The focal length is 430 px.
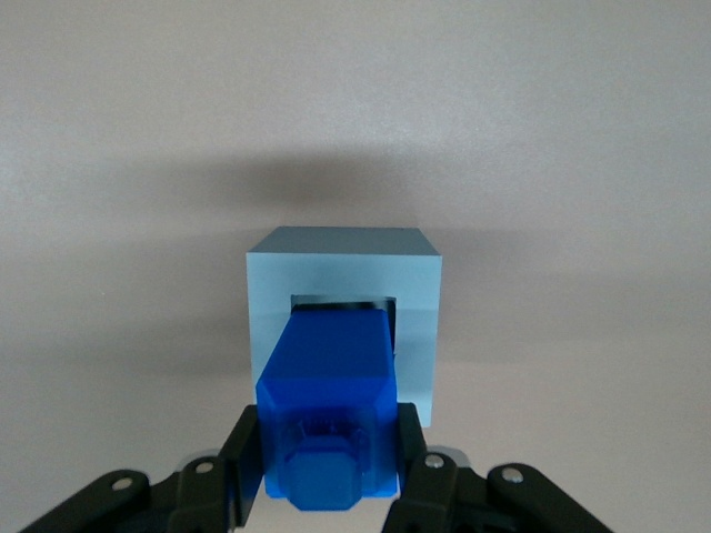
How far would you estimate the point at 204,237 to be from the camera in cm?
27.7

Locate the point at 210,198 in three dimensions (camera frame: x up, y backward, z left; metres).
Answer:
(0.044, -0.272, 0.095)

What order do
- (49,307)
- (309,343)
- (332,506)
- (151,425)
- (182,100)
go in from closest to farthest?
(332,506), (309,343), (182,100), (49,307), (151,425)

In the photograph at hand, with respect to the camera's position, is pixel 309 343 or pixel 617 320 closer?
pixel 309 343

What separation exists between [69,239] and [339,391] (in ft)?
0.776

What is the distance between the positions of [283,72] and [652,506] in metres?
0.412

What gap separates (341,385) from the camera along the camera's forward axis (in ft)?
0.465

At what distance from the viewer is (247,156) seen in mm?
266

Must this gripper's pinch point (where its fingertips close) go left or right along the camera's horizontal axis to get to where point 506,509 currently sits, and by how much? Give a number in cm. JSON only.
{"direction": "right", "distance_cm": 4.2}

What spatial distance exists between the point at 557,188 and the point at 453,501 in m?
0.230

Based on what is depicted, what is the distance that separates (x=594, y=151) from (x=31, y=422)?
43.1 centimetres

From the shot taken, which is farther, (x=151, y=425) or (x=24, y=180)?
(x=151, y=425)

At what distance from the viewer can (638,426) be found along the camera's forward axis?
1.021 ft

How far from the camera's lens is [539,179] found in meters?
0.269

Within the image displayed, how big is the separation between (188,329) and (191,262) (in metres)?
0.047

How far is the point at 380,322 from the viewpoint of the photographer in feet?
0.624

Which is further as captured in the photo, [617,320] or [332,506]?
[617,320]

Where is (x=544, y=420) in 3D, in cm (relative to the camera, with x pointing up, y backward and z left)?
(-11.2, -31.0, -13.4)

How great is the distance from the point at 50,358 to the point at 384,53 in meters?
0.303

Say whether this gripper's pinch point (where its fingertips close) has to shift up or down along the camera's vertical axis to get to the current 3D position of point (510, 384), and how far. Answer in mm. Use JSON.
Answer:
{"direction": "down", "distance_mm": 30}

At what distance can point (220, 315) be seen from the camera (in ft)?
0.952

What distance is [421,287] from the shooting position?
20.5cm

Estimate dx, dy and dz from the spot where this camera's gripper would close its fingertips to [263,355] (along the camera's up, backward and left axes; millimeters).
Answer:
(9, -57, 38)

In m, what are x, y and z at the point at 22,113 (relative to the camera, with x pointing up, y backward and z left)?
(0.094, -0.259, 0.207)

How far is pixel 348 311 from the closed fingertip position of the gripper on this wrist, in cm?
5.9

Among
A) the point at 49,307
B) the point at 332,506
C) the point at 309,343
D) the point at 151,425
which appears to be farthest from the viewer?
the point at 151,425

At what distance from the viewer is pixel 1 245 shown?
0.278 meters
